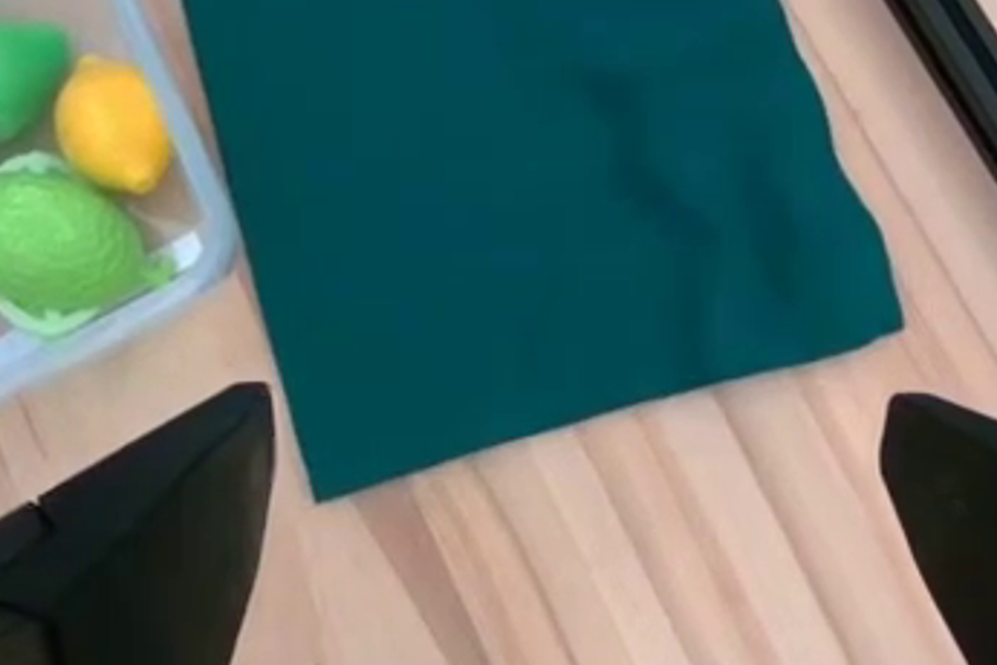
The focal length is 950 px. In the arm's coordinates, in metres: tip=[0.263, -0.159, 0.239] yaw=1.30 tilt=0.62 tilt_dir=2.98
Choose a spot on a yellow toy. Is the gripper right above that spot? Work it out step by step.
Yellow toy: at (111, 125)
Going straight down, the gripper lands at: (563, 486)
Error right in the image: about -0.160 m
Error up in the image: about 0.126 m
Image right, in the arm's axes = (cos(yaw), sin(yaw)) = (cos(1.30), sin(1.30)) = (0.267, 0.964)
Image up, in the arm's axes = (-sin(yaw), cos(yaw)) = (-0.964, 0.267)
Move = error right * image right + error up * image up = -0.160 * (0.267, 0.964) + 0.126 * (-0.964, 0.267) = (-0.164, -0.121) m
Goal = tip + move = (0.263, -0.159) + (-0.164, -0.121) = (0.099, -0.280) m
Length of the move = sqrt((-0.164)^2 + (-0.121)^2) = 0.204 m
Lined up (within 0.02 m)? 0.204 >= 0.02, so no
